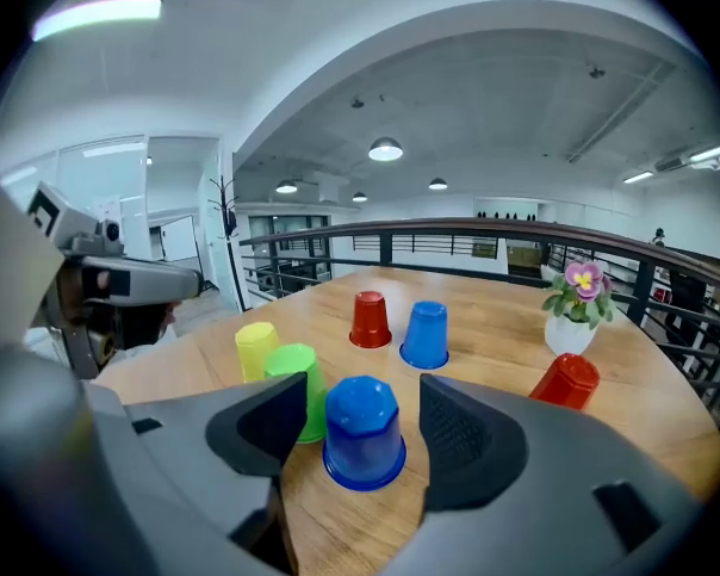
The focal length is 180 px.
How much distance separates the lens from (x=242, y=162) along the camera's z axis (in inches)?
78.80

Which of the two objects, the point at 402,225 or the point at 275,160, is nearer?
the point at 402,225

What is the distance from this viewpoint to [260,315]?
404 millimetres

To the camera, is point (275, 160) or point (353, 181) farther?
point (353, 181)

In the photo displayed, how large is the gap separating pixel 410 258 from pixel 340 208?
341.5cm

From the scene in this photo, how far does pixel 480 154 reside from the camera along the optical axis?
3.914 meters

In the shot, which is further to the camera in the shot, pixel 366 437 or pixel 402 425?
pixel 402 425

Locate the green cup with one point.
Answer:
[310,401]

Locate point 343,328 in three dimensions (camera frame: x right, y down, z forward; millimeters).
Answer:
(-31, 78, 340)

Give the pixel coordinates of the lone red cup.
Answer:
(564, 379)

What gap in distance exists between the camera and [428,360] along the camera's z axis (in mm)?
224

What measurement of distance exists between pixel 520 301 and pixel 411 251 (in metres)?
6.305

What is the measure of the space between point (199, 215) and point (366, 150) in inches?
183.93

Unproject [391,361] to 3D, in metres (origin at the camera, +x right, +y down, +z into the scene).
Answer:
(0.045, 0.106, 0.246)

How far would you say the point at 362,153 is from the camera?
4.436 metres

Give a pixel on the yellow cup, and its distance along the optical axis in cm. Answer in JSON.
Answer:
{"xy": [254, 348], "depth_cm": 17.5}

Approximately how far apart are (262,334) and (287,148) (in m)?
5.348

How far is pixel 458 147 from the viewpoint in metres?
3.852

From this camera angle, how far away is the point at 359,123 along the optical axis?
120.82 inches

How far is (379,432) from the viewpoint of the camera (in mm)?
80
